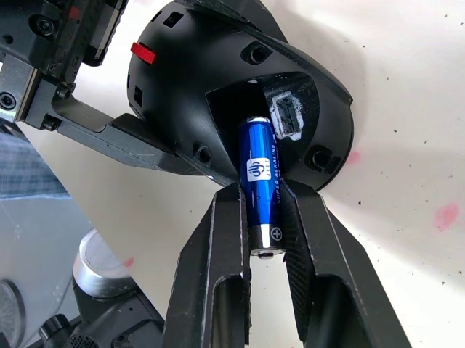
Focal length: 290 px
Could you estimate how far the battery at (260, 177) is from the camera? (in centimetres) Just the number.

9.4

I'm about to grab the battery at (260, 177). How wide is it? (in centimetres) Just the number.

1.2

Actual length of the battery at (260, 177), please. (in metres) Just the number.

0.048

